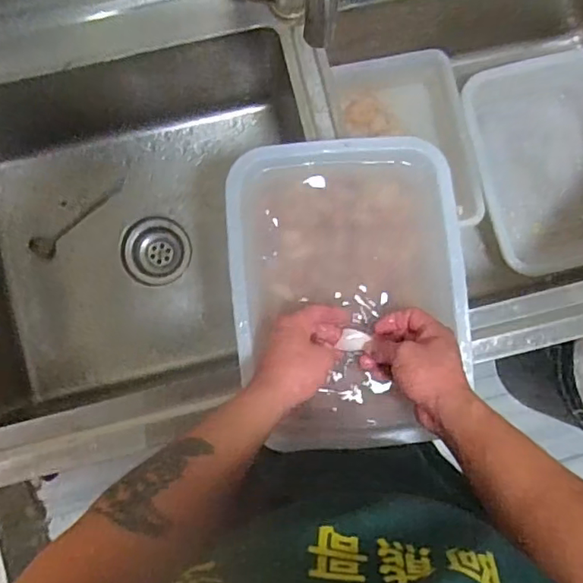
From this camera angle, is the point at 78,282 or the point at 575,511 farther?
the point at 78,282

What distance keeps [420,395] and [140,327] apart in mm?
550

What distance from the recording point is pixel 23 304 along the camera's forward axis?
0.916m

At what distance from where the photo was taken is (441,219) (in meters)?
0.632

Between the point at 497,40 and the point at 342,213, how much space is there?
23.76 inches

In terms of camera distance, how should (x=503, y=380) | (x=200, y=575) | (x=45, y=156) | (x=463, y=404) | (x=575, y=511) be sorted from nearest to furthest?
(x=200, y=575), (x=575, y=511), (x=463, y=404), (x=45, y=156), (x=503, y=380)

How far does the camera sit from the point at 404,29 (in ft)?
2.808

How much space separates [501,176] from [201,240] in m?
0.519

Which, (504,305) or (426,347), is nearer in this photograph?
(426,347)

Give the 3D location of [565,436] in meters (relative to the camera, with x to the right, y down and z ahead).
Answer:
(0.676, 0.357, 1.395)

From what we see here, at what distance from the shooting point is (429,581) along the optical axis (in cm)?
32.4

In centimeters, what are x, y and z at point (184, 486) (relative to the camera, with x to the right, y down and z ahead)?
(-7.9, 14.3, 41.3)

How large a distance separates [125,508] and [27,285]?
64.7 centimetres

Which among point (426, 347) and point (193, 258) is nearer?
point (426, 347)

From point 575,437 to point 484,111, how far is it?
87.1 cm

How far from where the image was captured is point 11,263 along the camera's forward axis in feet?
2.994

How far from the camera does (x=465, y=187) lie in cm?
88.7

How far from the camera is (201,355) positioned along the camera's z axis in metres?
0.909

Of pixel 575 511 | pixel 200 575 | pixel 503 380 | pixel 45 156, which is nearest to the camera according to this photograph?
pixel 200 575

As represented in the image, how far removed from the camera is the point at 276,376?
529 millimetres

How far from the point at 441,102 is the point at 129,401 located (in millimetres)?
643

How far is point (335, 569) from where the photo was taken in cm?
32.5

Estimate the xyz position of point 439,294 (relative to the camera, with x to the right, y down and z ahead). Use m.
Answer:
(0.165, 0.003, 0.632)
